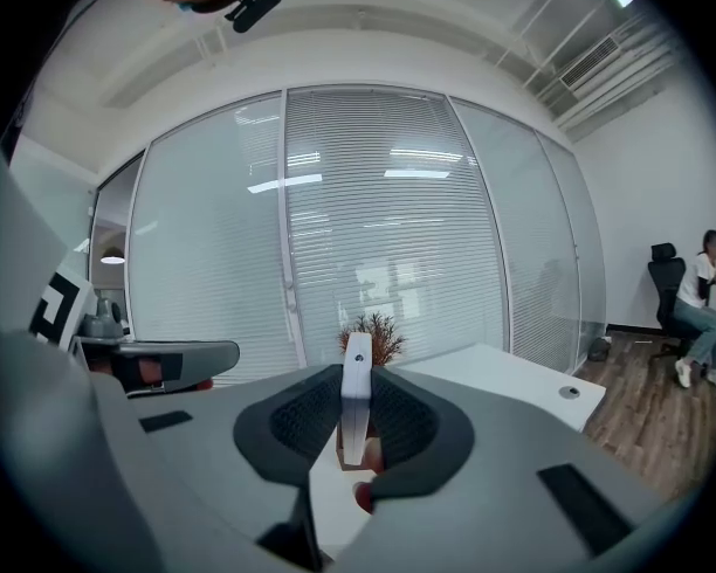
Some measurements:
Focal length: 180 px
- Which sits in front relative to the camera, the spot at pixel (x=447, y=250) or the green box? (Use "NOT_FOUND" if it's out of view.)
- NOT_FOUND
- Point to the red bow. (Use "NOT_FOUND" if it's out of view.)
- NOT_FOUND
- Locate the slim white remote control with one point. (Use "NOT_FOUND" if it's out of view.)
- (x=355, y=386)
